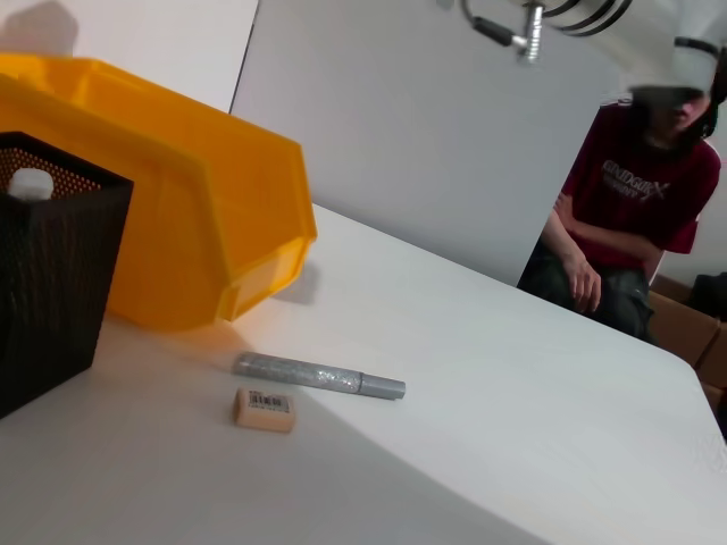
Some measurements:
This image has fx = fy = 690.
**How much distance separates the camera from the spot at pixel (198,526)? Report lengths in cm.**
30

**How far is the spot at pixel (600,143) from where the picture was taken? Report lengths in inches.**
71

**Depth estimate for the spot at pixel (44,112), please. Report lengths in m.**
0.40

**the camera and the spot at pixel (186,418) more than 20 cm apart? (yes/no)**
Yes.

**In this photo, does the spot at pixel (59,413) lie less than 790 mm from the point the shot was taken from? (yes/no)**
Yes.

